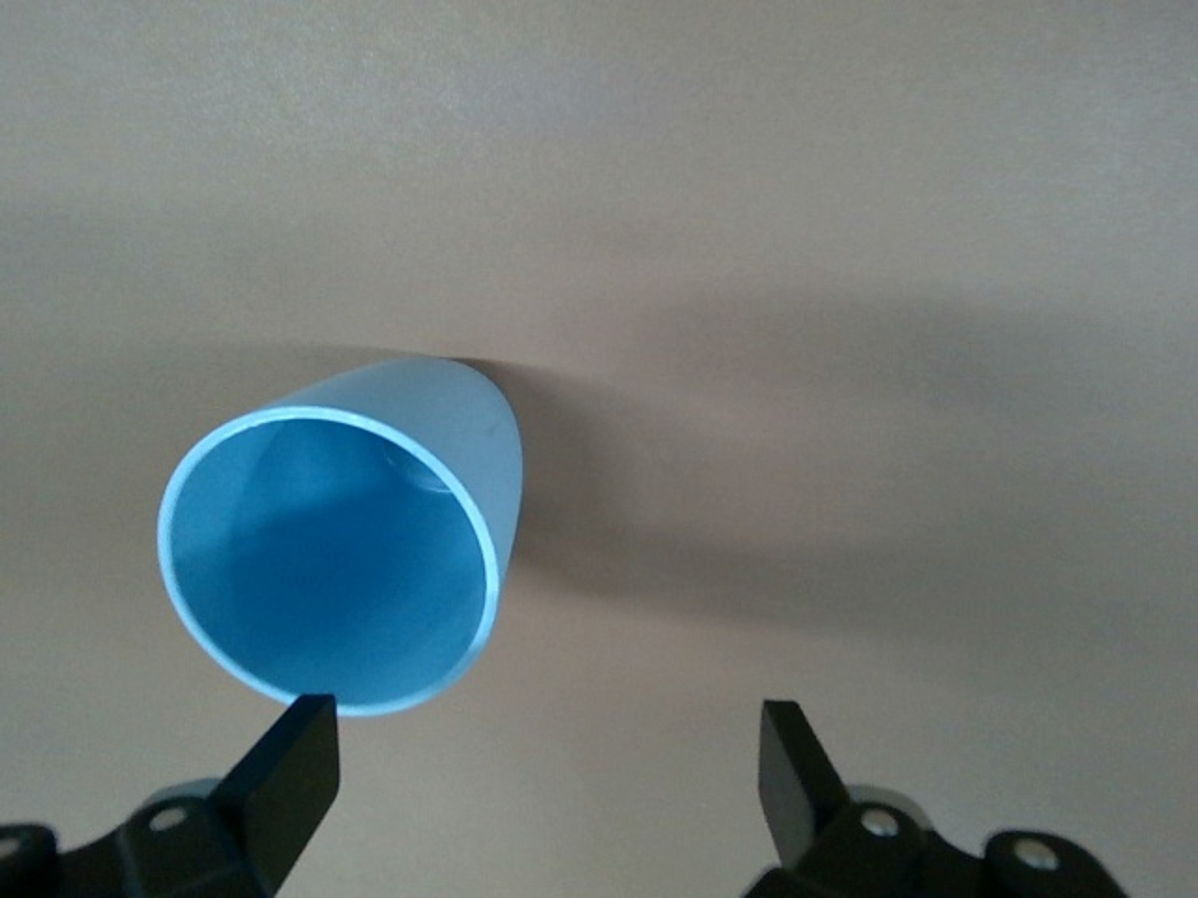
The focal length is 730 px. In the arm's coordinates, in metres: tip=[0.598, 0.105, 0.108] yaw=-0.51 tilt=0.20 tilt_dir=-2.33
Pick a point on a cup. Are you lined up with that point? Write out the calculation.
Cup: pixel (339, 522)
Going straight down, the gripper lands at: (585, 526)
Gap right in the image ≈ -0.078 m
Gap up in the image ≈ 0.014 m
Image right, in the arm's axes = (cos(yaw), sin(yaw)) = (cos(-0.51), sin(-0.51)) = (0.873, -0.488)
Image up, in the arm's axes = (-sin(yaw), cos(yaw)) = (0.488, 0.873)
Move = gap right × image right + gap up × image up = -0.078 × (0.873, -0.488) + 0.014 × (0.488, 0.873) = (-0.061, 0.050) m
Goal = tip + move = (0.598, 0.105) + (-0.061, 0.050) = (0.537, 0.155) m
Distance to move = √((-0.061)² + 0.050²) = 0.079 m
Lined up (within 0.02 m)? 0.079 ≥ 0.02, so no
